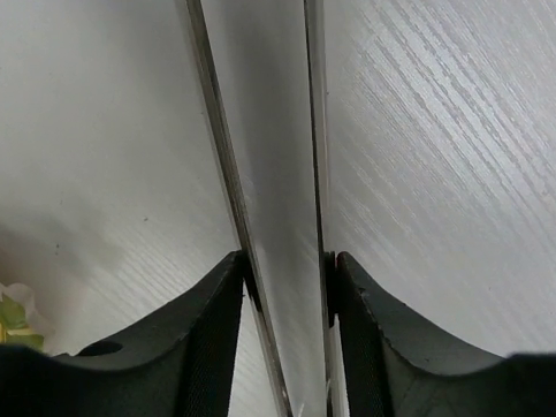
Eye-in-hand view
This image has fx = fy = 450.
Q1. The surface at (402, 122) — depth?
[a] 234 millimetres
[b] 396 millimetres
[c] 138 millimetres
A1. c

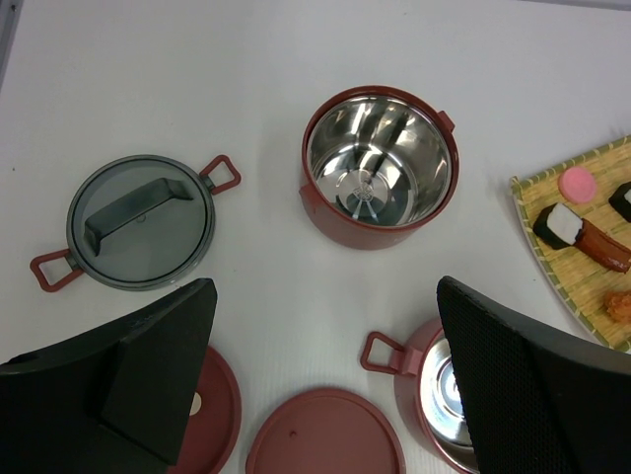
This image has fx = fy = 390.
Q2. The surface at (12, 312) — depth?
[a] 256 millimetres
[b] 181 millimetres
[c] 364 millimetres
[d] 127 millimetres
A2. c

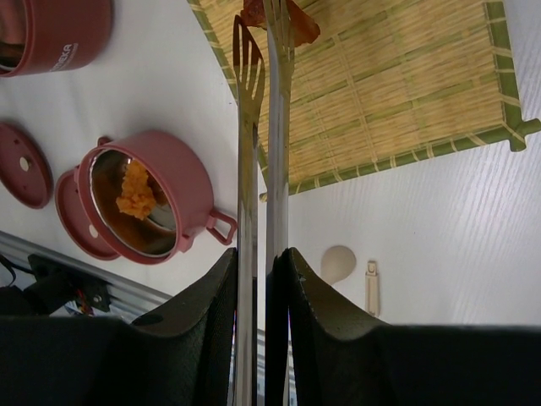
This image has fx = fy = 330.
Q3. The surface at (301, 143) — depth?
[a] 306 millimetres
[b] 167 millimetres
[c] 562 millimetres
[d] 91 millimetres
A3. a

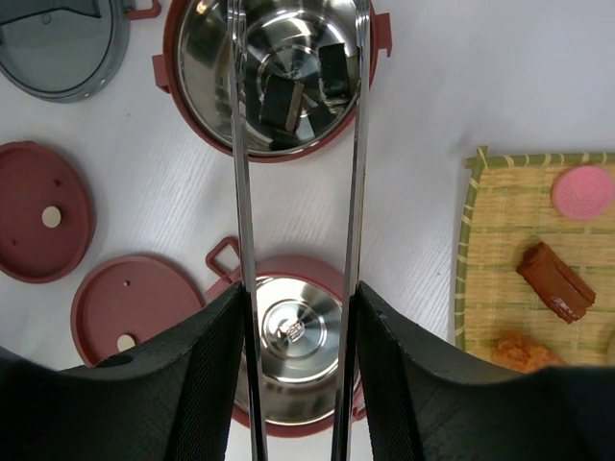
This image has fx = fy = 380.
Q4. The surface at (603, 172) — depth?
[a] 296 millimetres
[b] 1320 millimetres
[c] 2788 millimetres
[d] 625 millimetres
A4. a

